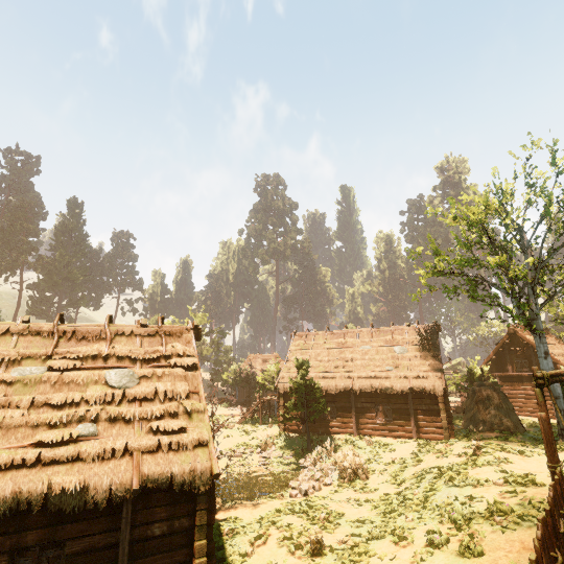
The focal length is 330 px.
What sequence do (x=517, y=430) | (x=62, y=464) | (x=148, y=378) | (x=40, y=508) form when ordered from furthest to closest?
(x=517, y=430) → (x=148, y=378) → (x=62, y=464) → (x=40, y=508)

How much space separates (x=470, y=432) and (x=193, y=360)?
2002 centimetres

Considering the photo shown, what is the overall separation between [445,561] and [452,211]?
60.7 feet

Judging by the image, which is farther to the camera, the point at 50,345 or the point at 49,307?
the point at 49,307

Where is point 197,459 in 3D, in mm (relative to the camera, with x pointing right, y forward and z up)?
(-2453, 9852, -5109)

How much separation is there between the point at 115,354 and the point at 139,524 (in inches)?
209

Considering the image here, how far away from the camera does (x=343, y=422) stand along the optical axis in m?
25.5

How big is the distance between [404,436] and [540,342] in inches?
406

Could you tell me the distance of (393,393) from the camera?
24.4 metres

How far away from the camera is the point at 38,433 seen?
29.5ft

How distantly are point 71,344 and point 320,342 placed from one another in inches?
848

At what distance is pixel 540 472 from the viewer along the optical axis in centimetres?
1367

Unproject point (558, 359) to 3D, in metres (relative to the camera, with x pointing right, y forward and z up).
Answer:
(23.37, 29.49, -6.55)

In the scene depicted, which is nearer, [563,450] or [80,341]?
[80,341]

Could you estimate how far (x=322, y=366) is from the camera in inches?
1092

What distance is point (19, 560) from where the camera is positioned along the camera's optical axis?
7.95 meters

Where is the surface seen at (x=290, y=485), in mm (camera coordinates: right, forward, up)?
(426, 18117, -10643)

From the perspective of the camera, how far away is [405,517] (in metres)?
12.8

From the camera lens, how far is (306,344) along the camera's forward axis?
30609 mm

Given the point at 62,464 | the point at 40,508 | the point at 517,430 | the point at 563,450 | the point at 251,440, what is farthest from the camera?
the point at 251,440

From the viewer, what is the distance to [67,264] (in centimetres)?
6265

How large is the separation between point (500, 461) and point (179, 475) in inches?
543

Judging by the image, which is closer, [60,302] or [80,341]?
[80,341]
